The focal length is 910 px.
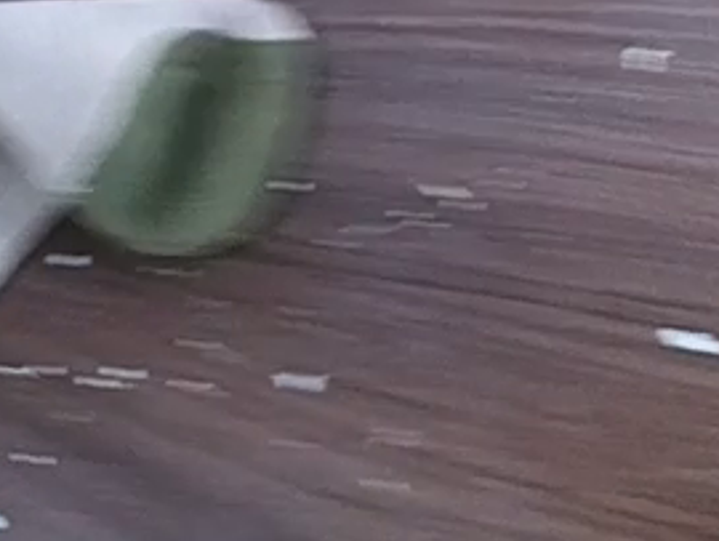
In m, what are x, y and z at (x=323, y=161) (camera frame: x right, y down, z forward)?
(-0.008, -0.025, 0.203)

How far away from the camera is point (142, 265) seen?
0.663 feet

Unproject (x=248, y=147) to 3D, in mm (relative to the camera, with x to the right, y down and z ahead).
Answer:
(-26, -28, 208)

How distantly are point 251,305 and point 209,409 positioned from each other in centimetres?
2.4

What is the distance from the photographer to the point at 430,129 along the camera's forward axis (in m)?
0.20

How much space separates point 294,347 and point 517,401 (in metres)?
0.05

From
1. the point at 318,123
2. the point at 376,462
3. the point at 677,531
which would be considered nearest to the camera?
the point at 677,531

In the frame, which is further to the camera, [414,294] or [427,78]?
[427,78]

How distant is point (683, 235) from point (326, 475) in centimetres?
8.3

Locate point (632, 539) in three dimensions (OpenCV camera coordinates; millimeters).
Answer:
(48, 47, 148)

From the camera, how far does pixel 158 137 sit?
0.647ft

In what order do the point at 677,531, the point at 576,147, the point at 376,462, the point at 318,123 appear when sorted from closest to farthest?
the point at 677,531
the point at 376,462
the point at 576,147
the point at 318,123

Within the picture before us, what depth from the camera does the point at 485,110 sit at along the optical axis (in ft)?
0.65

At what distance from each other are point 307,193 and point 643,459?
0.304 feet

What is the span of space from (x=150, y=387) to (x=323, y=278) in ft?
0.14

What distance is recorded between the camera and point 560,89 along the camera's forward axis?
195 mm

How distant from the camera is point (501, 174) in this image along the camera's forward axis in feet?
0.62

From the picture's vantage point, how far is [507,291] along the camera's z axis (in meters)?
0.18

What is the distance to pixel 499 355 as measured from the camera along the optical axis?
6.71 inches

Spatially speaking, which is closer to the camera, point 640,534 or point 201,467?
point 640,534

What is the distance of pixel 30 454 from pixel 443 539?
0.297ft

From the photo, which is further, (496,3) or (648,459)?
(496,3)

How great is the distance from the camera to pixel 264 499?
0.17 meters
